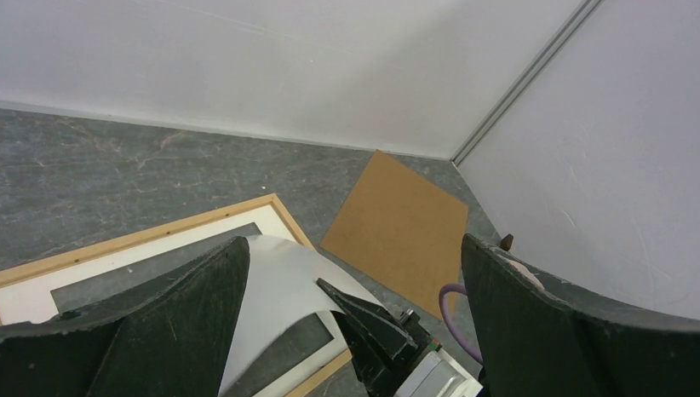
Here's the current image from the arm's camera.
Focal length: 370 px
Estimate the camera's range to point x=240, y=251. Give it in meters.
0.138
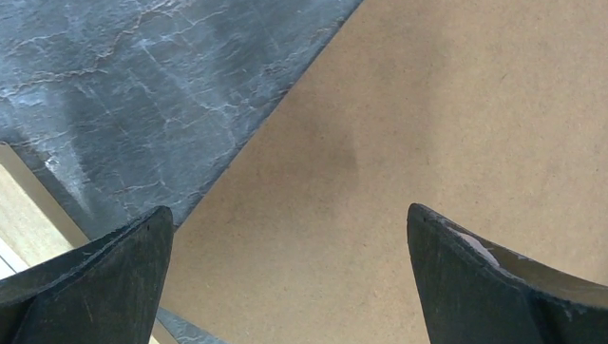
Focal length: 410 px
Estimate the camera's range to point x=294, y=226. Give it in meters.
0.175
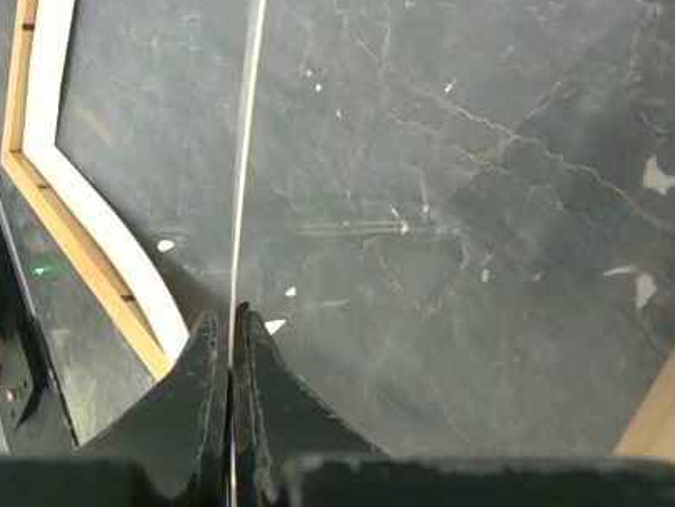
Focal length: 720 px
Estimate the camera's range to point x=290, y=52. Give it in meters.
0.257
